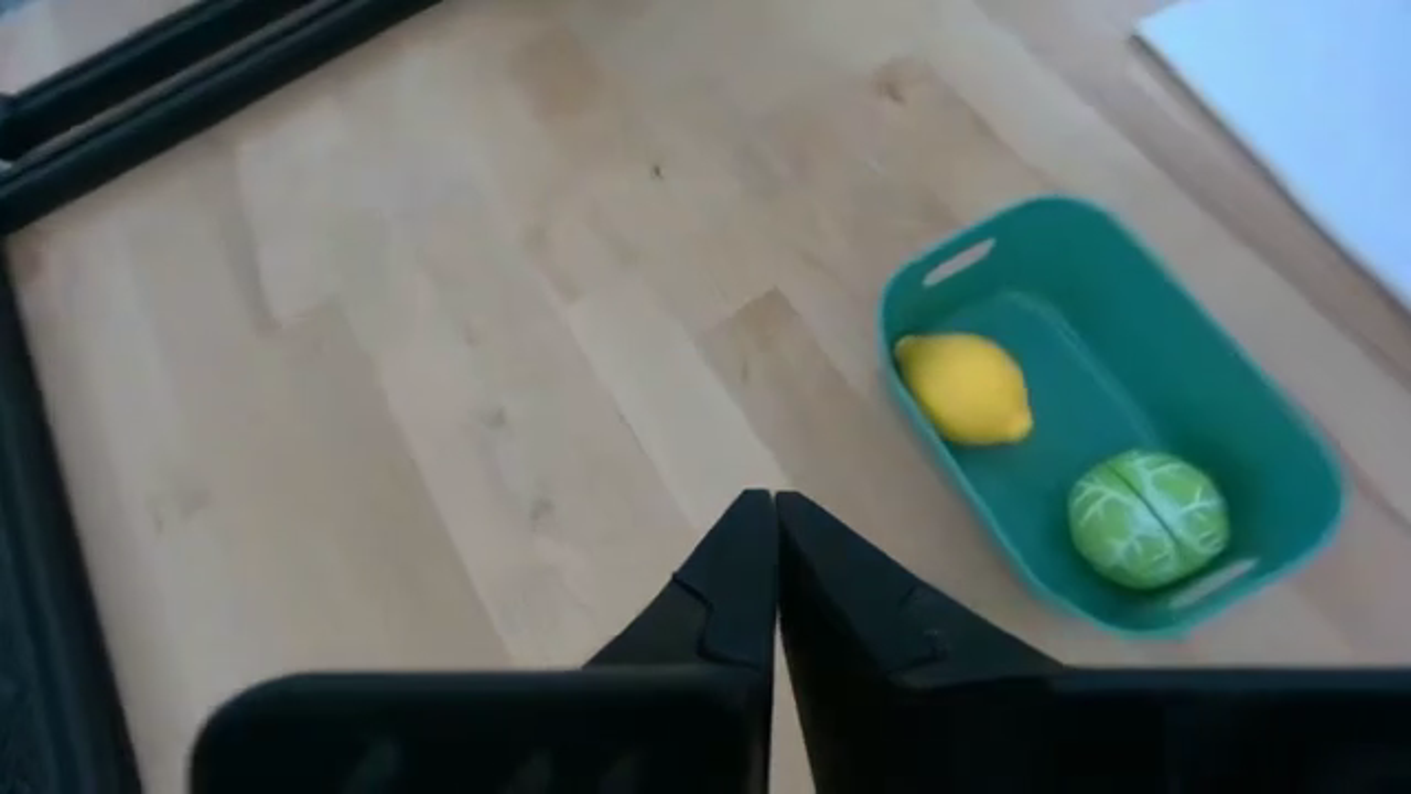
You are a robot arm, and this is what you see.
The lemon at <964, 387> measures 43 millimeters across.
From the viewpoint of this photo, the tupperware at <1101, 420> is 298 millimeters away.
In camera coordinates, the lemon at <964, 387> has a depth of 267 millimeters.
